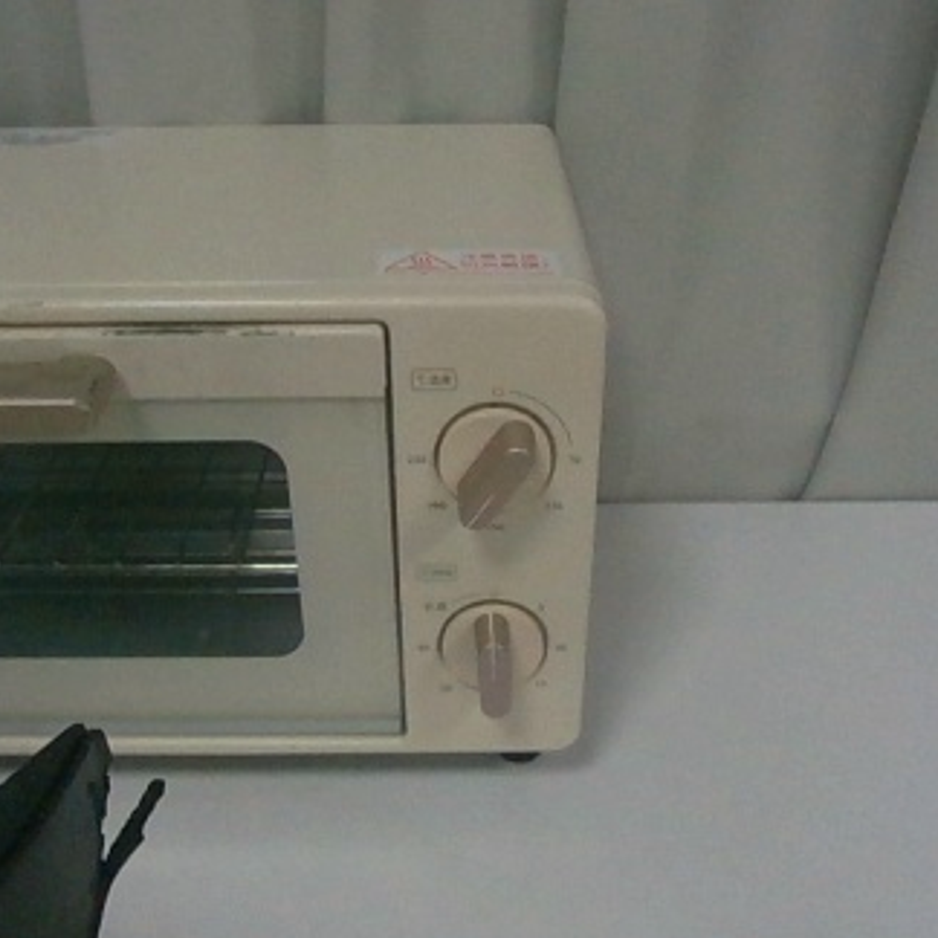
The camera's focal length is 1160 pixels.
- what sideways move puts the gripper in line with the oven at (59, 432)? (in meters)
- I'd say 0.112 meters left.
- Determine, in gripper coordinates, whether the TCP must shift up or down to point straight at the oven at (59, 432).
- Shift down.
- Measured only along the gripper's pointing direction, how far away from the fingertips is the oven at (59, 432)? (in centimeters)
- I'd say 20.4 centimeters.
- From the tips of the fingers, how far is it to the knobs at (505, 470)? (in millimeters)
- That's about 248 millimeters.
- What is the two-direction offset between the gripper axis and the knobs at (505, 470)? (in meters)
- Move 0.012 meters right and 0.103 meters down.
